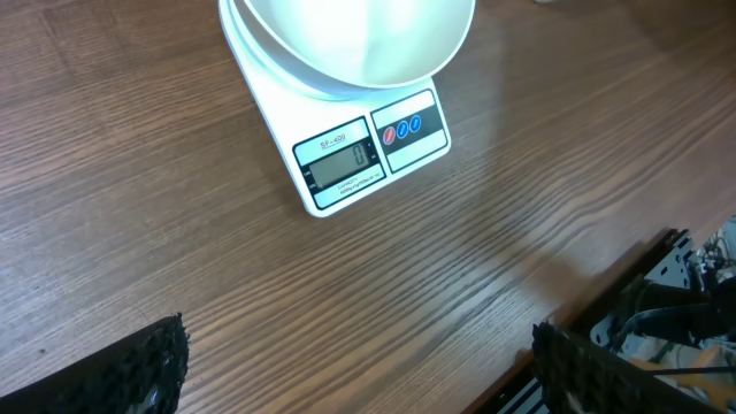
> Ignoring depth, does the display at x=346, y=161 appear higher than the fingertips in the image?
Yes.
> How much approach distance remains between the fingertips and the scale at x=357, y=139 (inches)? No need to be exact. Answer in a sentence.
Looking down the gripper's axis, the fingertips are behind the scale at x=357, y=139 by 9 inches.
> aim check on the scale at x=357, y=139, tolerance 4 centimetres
yes
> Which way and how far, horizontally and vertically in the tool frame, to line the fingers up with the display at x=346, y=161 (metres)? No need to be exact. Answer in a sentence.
To center the display at x=346, y=161 on the tool axis, the gripper moves 0.02 metres left and 0.03 metres down.
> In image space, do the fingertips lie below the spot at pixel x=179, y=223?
Yes.
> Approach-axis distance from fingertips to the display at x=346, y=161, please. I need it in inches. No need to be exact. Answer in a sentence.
In the gripper's forward direction, the gap from the tips to the display at x=346, y=161 measures 9 inches.
